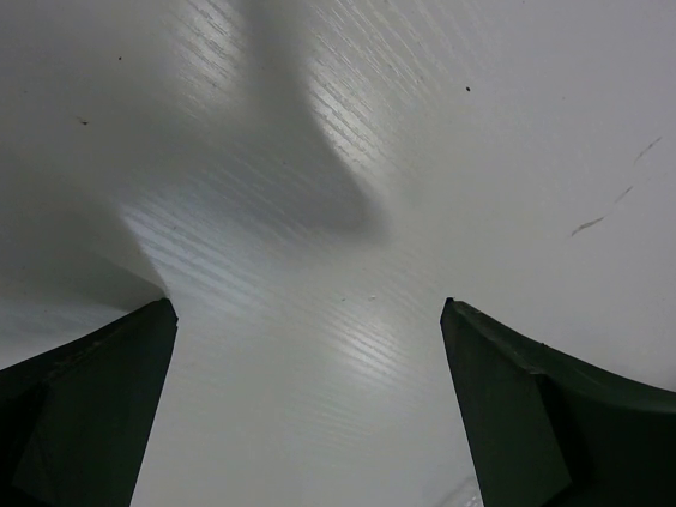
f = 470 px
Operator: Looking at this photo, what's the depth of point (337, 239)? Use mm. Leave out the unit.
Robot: 159
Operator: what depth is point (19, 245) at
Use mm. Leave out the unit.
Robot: 116
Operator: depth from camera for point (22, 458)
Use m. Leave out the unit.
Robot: 0.074
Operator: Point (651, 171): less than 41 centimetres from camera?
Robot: yes
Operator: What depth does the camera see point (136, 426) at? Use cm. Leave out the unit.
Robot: 11.8
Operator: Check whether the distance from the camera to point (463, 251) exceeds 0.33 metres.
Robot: no
